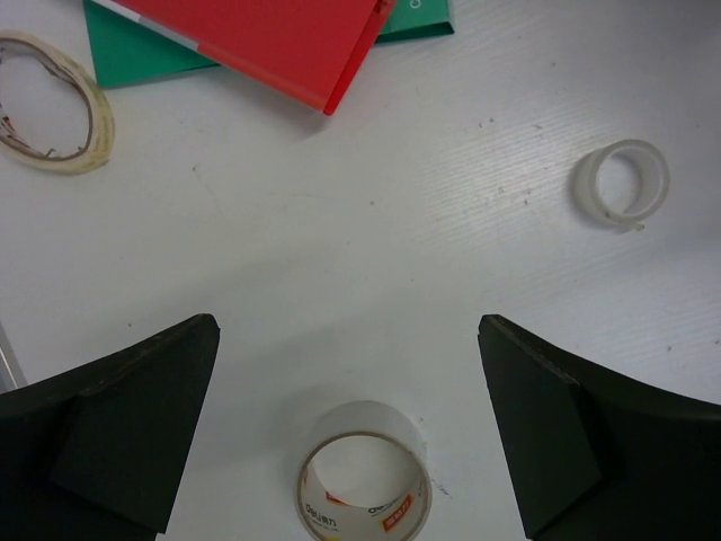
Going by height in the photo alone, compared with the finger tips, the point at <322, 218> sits higher.
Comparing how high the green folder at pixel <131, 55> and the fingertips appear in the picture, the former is higher.
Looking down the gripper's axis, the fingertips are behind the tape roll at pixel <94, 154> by 16.2 centimeters.
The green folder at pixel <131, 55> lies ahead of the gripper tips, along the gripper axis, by 21.3 centimeters.
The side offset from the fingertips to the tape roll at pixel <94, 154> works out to 17.2 centimeters left.
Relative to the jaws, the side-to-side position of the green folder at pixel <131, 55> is 14.8 centimeters left.
